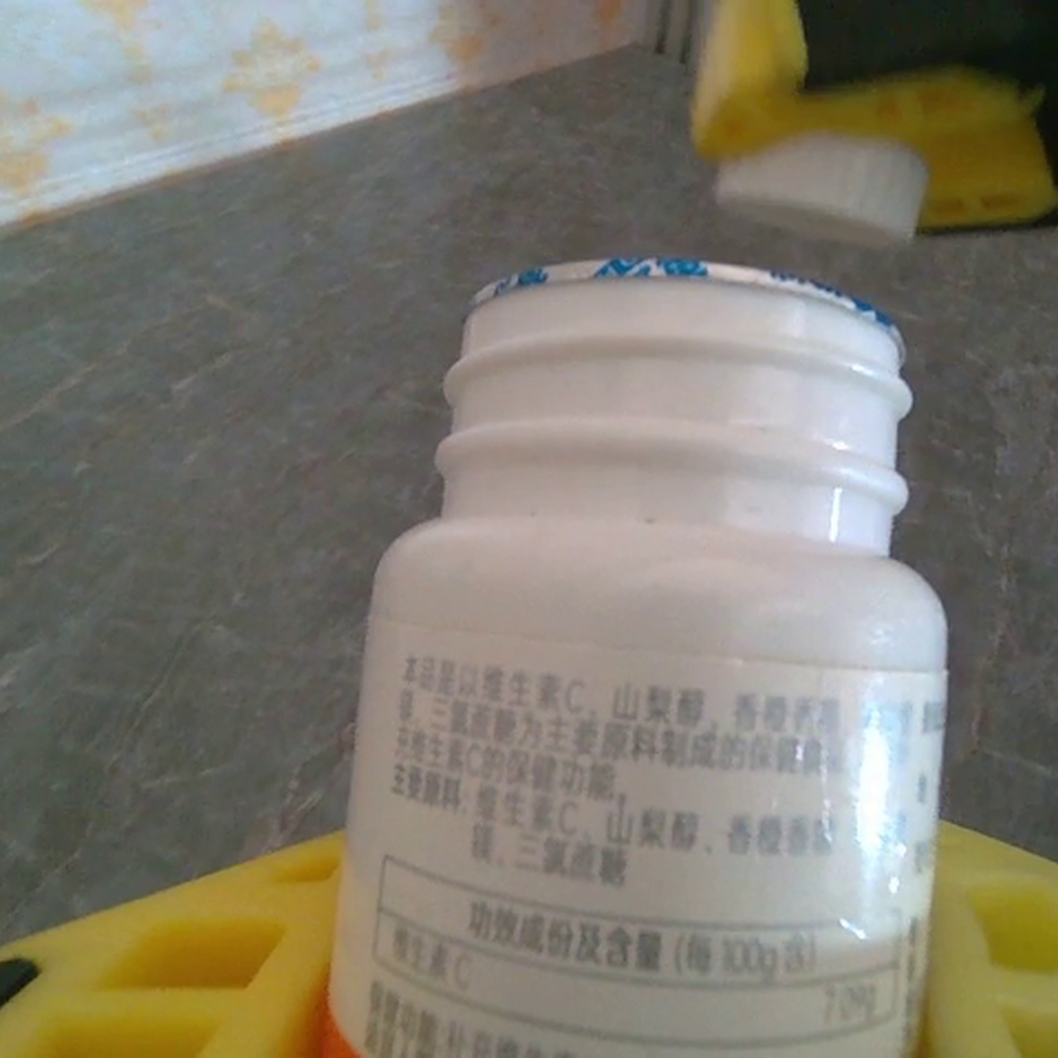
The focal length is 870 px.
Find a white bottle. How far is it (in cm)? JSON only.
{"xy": [660, 662], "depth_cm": 5.4}
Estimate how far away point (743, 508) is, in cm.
5.9
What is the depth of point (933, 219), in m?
0.194
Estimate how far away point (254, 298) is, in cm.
40.0
